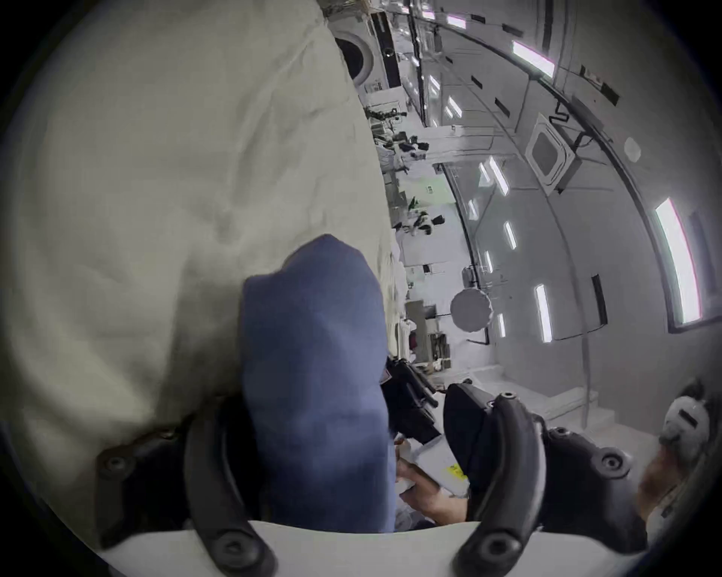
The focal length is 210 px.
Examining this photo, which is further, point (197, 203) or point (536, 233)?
point (536, 233)

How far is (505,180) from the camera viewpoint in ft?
13.37

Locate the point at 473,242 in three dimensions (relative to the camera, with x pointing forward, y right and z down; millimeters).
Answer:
(8130, 4722, -1974)

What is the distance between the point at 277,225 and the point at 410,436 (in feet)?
0.69

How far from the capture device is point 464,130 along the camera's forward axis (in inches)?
203.19

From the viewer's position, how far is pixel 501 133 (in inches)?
189.02

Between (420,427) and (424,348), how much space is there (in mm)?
3692

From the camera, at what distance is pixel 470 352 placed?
744.3 cm

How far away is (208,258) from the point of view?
71 mm

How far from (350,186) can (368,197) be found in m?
0.15

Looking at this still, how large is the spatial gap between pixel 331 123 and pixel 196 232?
0.25 metres

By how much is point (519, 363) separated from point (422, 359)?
17.351 feet

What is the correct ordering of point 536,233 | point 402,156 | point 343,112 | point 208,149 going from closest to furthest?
point 208,149
point 343,112
point 402,156
point 536,233

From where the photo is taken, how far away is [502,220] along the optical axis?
252.57 inches

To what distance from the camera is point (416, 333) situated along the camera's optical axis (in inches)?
144.85

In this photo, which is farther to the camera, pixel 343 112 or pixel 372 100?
pixel 372 100

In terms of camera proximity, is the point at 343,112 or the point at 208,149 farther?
the point at 343,112

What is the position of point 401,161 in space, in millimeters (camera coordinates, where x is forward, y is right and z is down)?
(4092, 867, -2789)

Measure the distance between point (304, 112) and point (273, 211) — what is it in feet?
0.38

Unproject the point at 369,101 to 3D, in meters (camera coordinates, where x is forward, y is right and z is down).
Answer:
(5.323, 0.286, -6.211)

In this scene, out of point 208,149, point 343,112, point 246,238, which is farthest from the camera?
point 343,112

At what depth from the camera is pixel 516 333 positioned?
6.18m

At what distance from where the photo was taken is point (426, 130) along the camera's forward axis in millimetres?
5450
